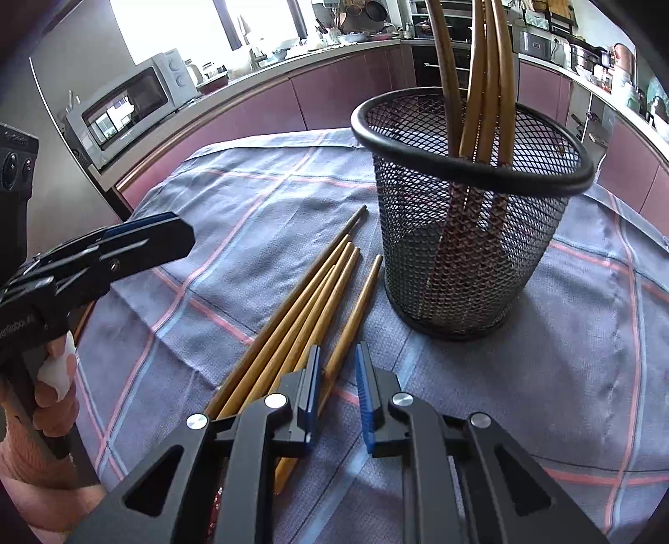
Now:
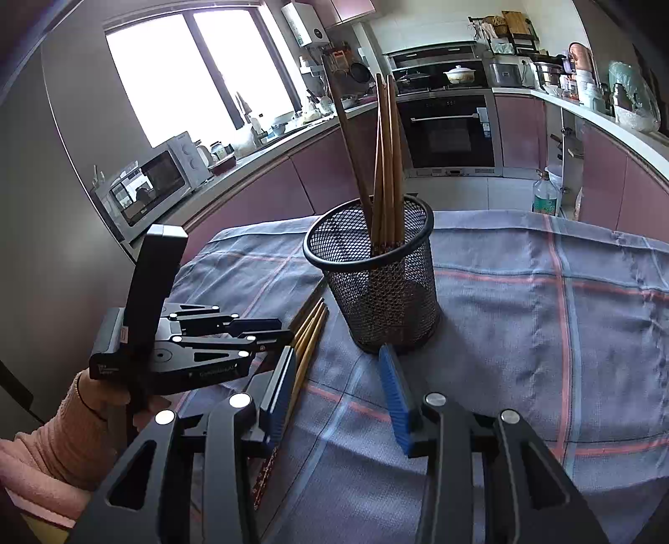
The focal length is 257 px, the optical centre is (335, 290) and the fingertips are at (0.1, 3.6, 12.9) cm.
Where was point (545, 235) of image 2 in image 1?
[612, 215]
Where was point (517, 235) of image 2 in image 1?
[587, 205]
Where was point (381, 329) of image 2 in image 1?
[456, 301]
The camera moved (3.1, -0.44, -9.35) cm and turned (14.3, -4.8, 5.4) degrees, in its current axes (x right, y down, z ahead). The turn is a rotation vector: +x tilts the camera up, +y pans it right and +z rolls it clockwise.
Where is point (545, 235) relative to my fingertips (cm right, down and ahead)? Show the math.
Match in image 1: (612, 215)
Lens distortion: too large to triangulate
Depth ≈ 20.9 cm
Right of the camera ≈ 23.2 cm
Down from the camera ≈ -6.0 cm
Offset = (right, down, depth) − fingertips = (23.2, -6.0, 20.9) − (0.1, 3.6, 12.9) = (23.1, -9.6, 8.0) cm
Between the fingers? no
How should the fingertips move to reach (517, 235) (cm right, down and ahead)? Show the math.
Match in image 1: (587, 205)
Lens distortion: too large to triangulate
Depth ≈ 22.8 cm
Right of the camera ≈ 20.0 cm
Down from the camera ≈ -6.0 cm
Offset = (right, down, depth) − fingertips = (20.0, -6.0, 22.8) − (0.1, 3.6, 12.9) = (19.9, -9.6, 9.9) cm
Between the fingers? no
